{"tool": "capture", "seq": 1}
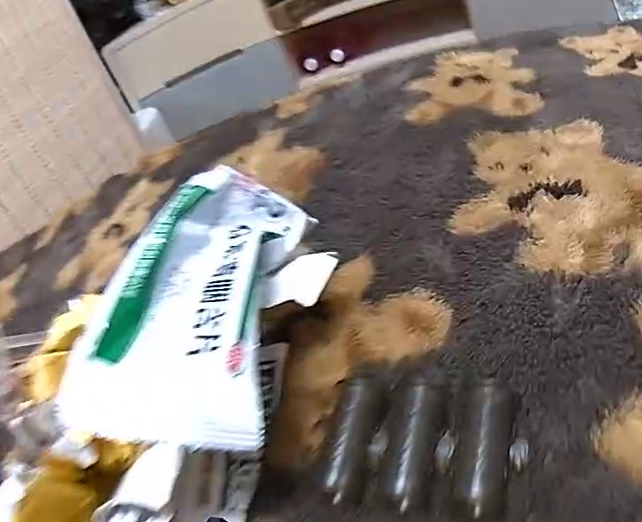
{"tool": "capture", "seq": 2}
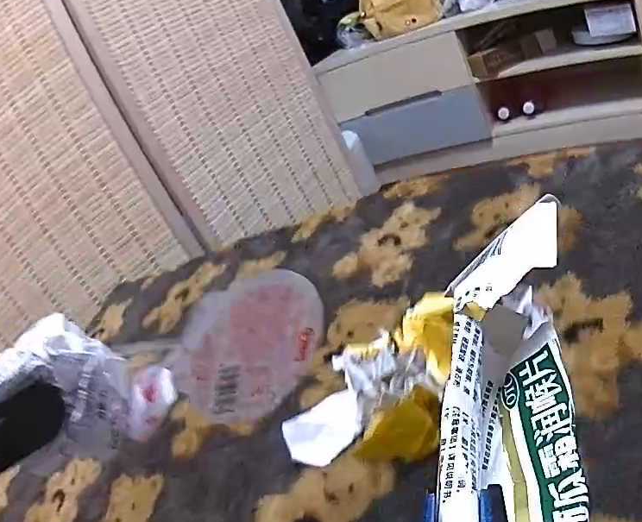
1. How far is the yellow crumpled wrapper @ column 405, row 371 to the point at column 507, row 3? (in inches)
56.7
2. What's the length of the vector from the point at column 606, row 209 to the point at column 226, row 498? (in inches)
14.8
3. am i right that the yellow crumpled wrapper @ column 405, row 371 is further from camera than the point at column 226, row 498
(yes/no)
no
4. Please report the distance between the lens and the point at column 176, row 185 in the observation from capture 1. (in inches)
16.3
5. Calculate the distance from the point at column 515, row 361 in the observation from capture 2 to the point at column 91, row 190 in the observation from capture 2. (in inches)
33.6
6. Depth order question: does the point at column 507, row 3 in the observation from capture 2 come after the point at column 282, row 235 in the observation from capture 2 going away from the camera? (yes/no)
yes
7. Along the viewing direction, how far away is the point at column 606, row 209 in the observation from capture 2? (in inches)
15.8
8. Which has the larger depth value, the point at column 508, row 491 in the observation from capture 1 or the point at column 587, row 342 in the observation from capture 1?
point at column 587, row 342 in the observation from capture 1
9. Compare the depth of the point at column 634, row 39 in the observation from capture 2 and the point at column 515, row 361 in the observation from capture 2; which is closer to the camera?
point at column 515, row 361 in the observation from capture 2
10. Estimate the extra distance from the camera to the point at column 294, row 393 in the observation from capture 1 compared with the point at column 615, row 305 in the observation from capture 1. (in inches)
1.3
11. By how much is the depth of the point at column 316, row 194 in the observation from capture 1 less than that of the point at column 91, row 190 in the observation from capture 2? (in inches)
21.5
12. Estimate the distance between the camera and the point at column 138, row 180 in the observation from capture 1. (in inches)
18.4
